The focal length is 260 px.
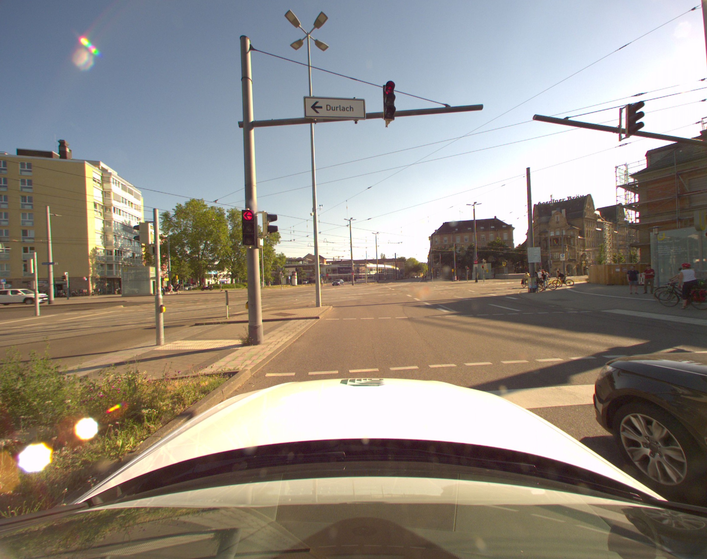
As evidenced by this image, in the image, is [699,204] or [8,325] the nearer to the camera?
[8,325]

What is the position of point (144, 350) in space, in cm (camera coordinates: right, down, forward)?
(-517, 173, 639)

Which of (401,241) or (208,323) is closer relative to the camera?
(208,323)

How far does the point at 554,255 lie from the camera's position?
7977 cm

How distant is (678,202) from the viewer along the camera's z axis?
2451 cm

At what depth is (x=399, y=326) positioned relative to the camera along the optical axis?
28.1 ft

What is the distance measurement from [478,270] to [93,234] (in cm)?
8148

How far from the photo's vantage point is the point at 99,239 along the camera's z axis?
48.6 metres

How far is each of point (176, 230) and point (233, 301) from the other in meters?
47.3

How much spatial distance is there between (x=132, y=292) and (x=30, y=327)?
32621 mm

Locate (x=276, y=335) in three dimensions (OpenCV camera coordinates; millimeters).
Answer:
(-2229, 1554, 7207)

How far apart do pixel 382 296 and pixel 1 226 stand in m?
62.8

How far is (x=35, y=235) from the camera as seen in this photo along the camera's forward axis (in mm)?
43165

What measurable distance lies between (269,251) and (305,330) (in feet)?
221

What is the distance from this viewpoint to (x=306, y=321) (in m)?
9.67

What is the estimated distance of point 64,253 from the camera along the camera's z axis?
44.2m

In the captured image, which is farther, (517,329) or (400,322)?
(400,322)

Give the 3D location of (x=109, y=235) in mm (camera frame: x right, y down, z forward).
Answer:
(-47245, -7922, 50150)

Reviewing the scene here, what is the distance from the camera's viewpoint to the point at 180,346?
6.60 metres

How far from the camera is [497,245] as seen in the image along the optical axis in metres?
74.8

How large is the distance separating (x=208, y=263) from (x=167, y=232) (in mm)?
10427

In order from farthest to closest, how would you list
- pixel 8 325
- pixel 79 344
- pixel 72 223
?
pixel 72 223 → pixel 8 325 → pixel 79 344

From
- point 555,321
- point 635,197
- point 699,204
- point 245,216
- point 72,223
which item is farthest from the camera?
point 72,223
